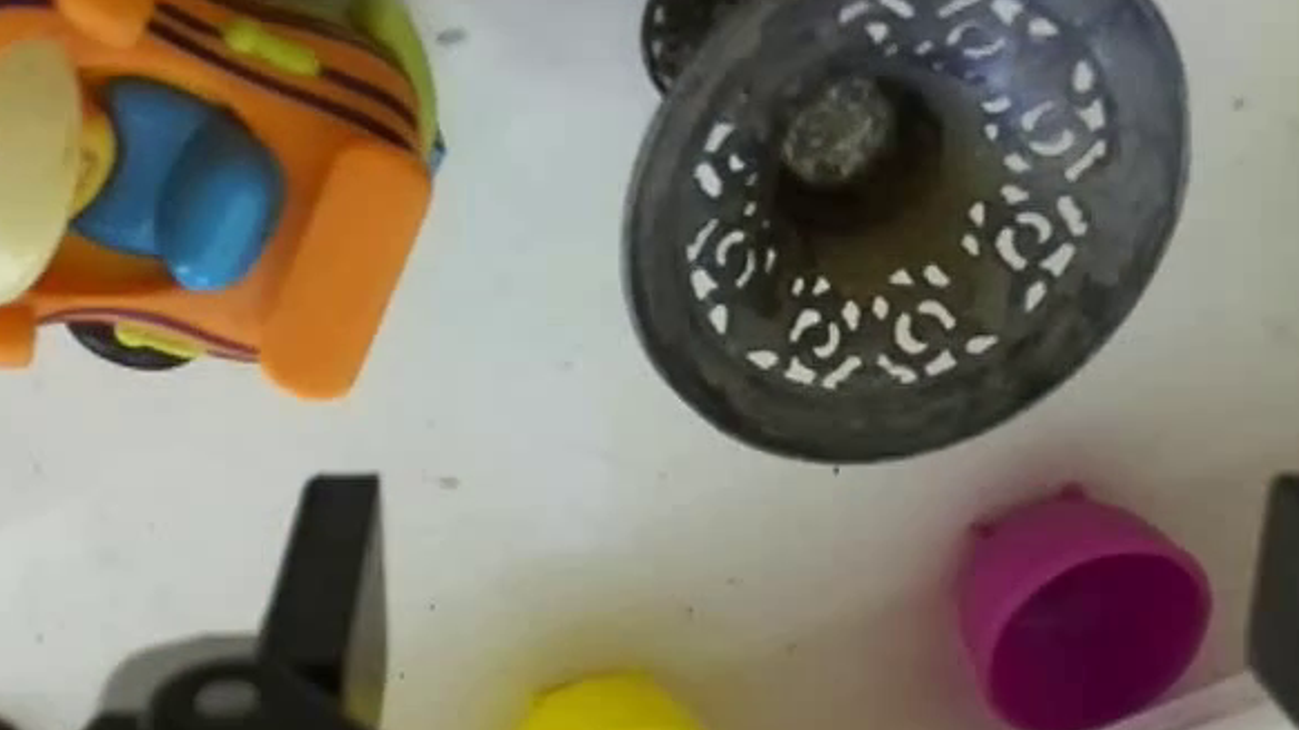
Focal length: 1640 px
Question: width of the purple cup?
(a) 16 cm (b) 10 cm (c) 27 cm (d) 6 cm
Answer: d

Question: Give me the depth of the purple cup.
(a) 10 cm (b) 5 cm (c) 21 cm (d) 41 cm
Answer: d

